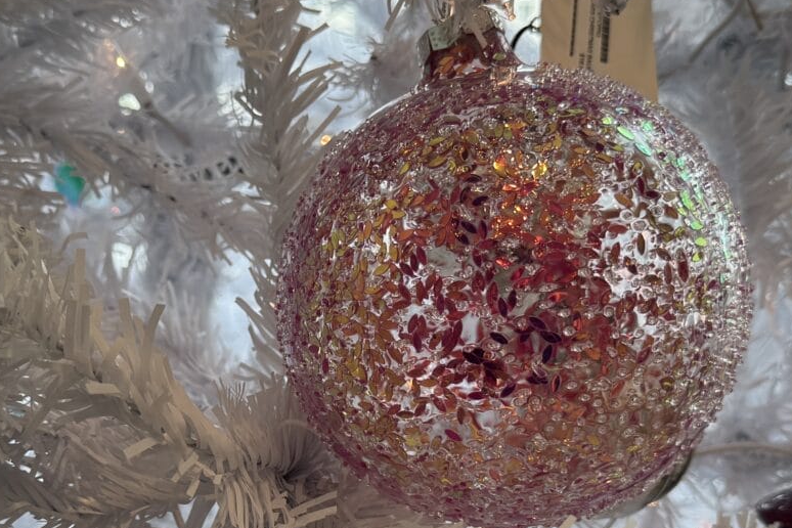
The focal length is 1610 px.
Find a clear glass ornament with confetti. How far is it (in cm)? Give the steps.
Location: (512, 295)
Edges: (422, 511), (606, 78)
Span in the image = √((606 − 422)² + (511 − 78)²) = 470 px
Real span ≈ 10.2 cm
Distance = focal length × real span ÷ span in the image = 1610 × 10.2 ÷ 470 = 34.9 cm
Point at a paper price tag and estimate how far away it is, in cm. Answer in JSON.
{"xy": [598, 31], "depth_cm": 48.4}
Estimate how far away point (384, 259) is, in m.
0.349
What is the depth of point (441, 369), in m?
0.345
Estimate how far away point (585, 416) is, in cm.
34.6
